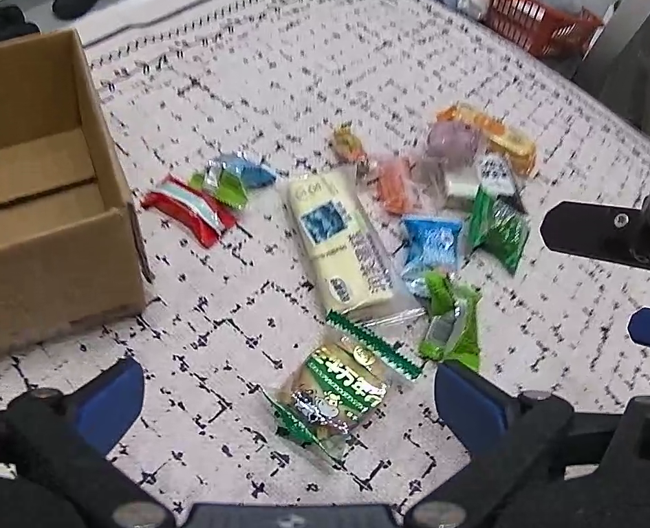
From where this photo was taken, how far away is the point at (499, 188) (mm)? 380
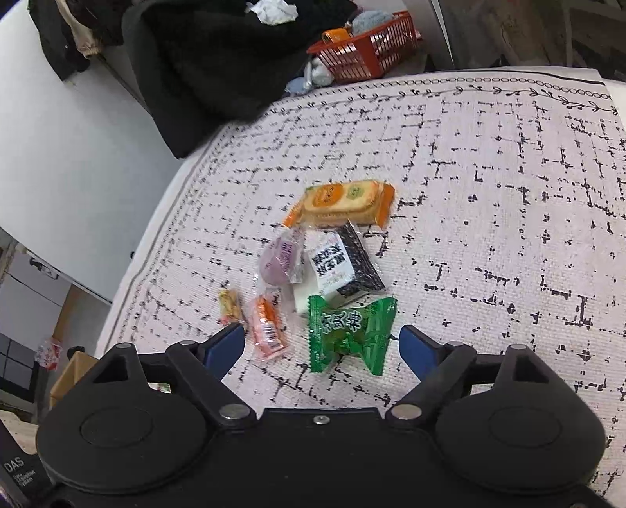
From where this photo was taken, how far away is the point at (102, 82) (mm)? 916
